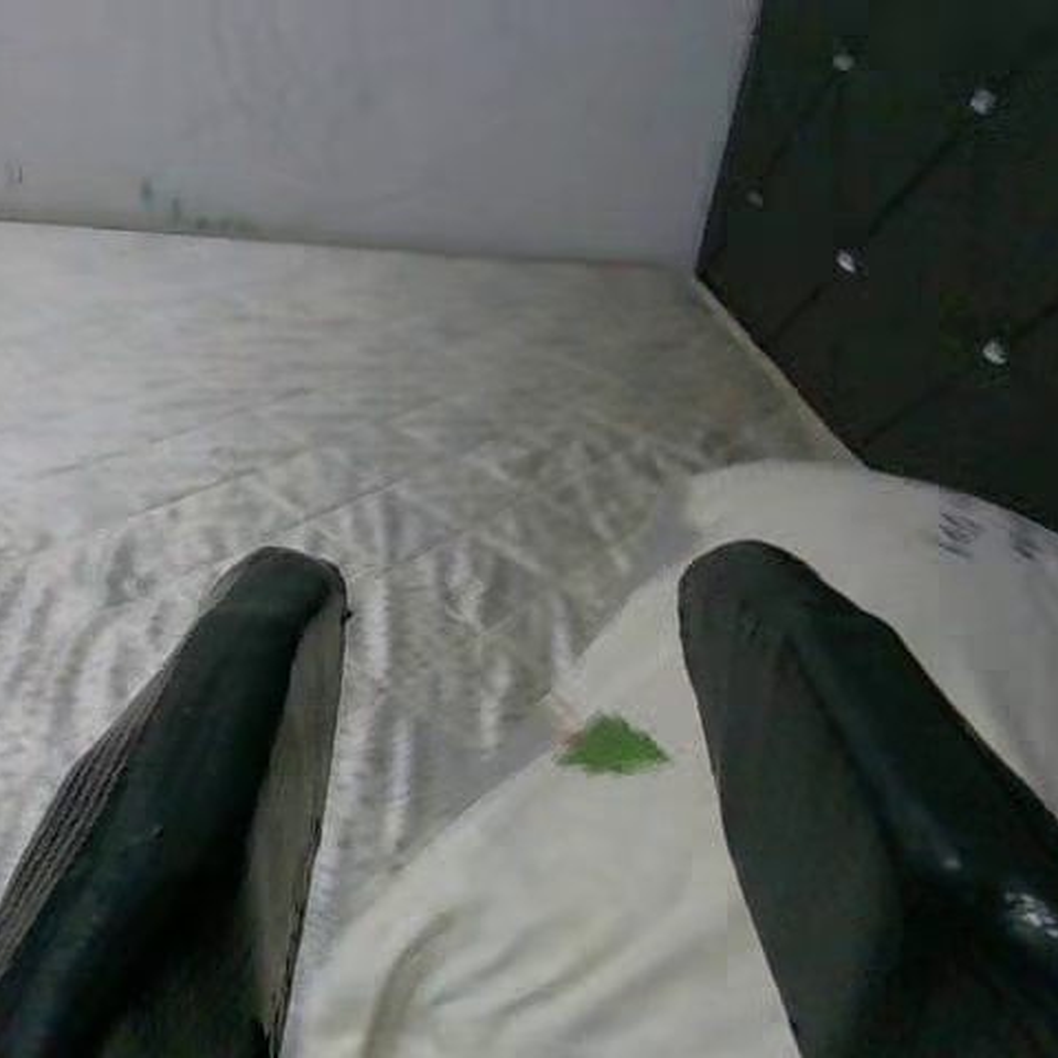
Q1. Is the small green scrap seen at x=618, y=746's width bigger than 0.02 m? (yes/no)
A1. Yes

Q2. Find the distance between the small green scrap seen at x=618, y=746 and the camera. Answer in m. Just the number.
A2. 0.421

